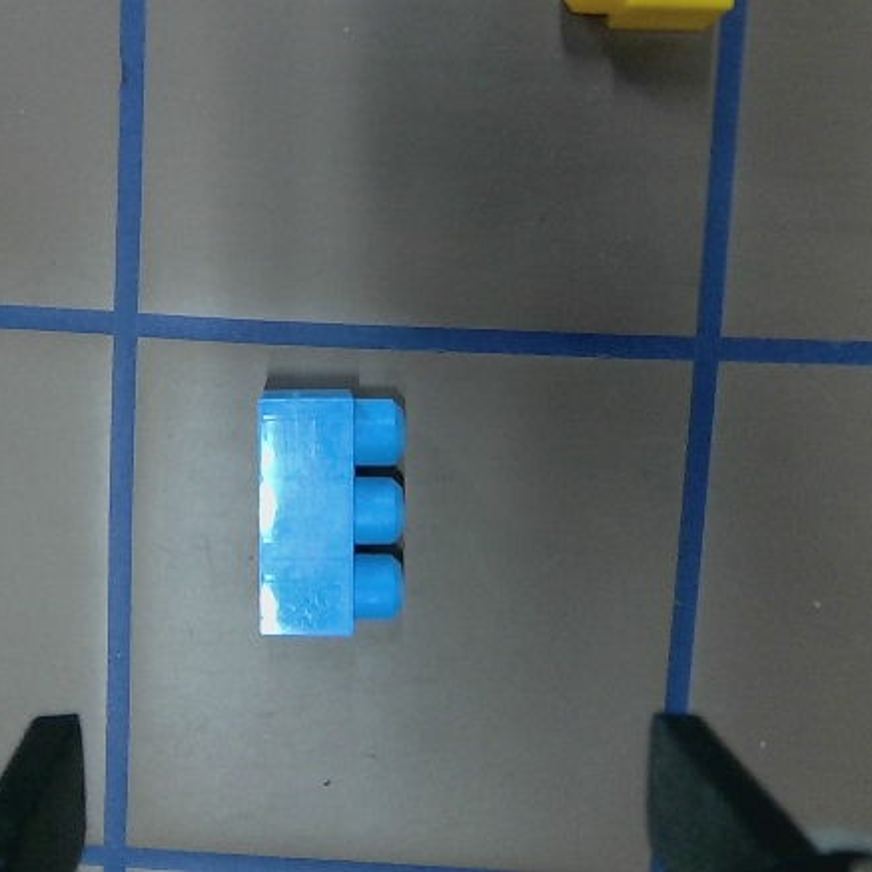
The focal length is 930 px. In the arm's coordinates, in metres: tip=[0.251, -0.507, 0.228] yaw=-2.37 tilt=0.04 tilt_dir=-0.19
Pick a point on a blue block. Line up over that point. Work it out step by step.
Blue block: pixel (324, 507)
Where the gripper would land: (349, 503)
Offset right in the image ≈ -0.010 m
Offset up in the image ≈ -0.002 m
Image right, in the arm's axes = (cos(yaw), sin(yaw)) = (cos(-2.37), sin(-2.37)) = (-0.717, -0.697)
Image up, in the arm's axes = (-sin(yaw), cos(yaw)) = (0.697, -0.717)
Move = offset right · image right + offset up · image up = -0.010 · (-0.717, -0.697) + (-0.002) · (0.697, -0.717) = (0.006, 0.008) m
New position = tip + move = (0.251, -0.507) + (0.006, 0.008) = (0.257, -0.499) m
Length of the move = √(0.006² + 0.008²) = 0.010 m
Already lined up (within 0.02 m)? 0.010 < 0.02, so yes
